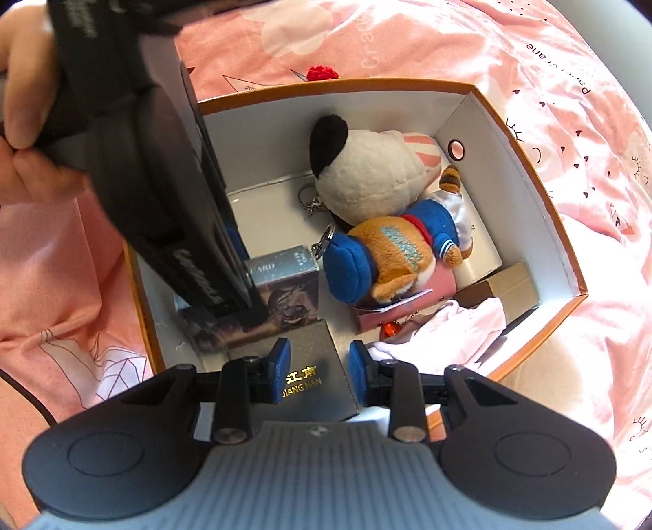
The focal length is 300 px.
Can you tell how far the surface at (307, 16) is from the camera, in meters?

0.238 m

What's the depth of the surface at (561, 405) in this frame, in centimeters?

15.8 cm

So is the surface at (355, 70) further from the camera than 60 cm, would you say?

No

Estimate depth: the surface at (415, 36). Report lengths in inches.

10.0 in

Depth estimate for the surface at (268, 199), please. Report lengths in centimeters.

20.9 cm

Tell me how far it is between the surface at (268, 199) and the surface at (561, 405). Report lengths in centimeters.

26.7 cm

